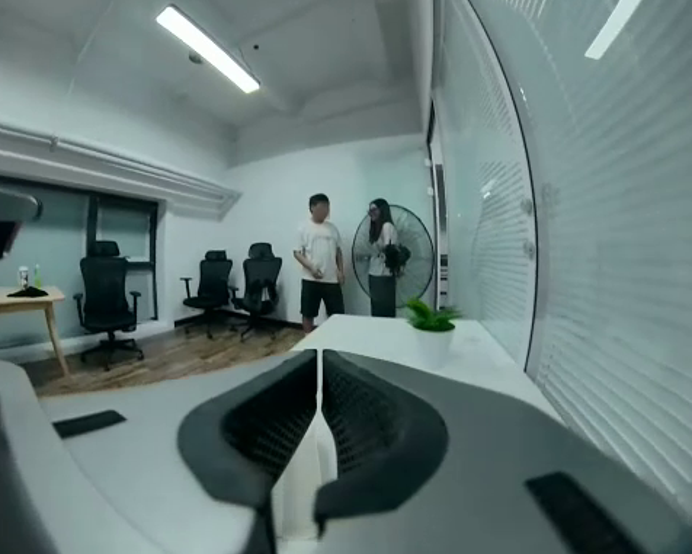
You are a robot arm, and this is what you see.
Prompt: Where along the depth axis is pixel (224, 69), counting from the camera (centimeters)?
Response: About 128.9 centimeters

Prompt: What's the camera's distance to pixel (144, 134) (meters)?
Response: About 1.701 meters

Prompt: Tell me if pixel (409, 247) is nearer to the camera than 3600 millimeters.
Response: Yes

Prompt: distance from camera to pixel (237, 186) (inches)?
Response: About 121.0 inches

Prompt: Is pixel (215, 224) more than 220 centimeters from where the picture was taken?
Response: Yes

